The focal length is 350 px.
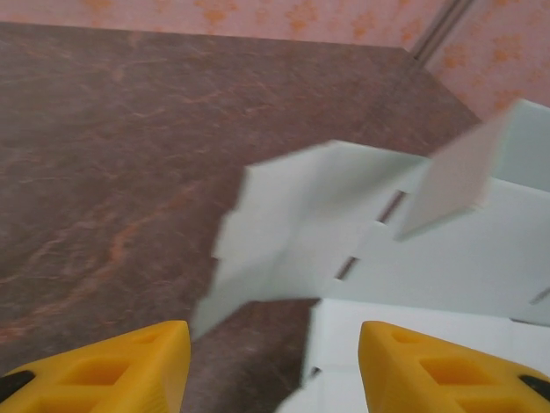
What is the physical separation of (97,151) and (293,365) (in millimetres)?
225

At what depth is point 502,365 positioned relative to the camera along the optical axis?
6.7 cm

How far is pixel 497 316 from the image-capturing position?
0.264 meters

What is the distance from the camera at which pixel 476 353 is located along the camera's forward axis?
0.072 meters

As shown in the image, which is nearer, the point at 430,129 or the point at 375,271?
the point at 375,271

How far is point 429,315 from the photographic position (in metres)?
0.247

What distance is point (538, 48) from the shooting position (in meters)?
0.594

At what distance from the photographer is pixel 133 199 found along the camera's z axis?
26.5 cm

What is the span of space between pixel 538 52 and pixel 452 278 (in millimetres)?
593

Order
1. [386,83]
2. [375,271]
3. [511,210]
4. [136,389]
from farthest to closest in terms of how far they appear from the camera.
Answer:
[386,83] > [375,271] > [511,210] > [136,389]

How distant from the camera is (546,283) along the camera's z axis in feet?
0.747

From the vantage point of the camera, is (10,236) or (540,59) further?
(540,59)

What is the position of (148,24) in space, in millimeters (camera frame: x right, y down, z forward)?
(-153, -221, 414)

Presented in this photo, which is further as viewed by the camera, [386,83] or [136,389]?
[386,83]

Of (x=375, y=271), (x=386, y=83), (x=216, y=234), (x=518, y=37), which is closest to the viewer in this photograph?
(x=375, y=271)

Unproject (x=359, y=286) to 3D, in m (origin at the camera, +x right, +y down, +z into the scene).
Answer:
(0.052, 0.049, 0.212)

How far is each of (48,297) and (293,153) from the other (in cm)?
25.6

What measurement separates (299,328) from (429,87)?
56.2 centimetres

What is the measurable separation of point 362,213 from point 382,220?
0.041 ft

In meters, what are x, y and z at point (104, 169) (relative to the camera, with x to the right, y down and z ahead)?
(-0.136, -0.030, 0.272)

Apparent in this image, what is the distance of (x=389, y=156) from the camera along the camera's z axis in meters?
0.132

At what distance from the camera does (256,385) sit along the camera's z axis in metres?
0.216

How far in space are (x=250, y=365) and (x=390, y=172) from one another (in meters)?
0.157
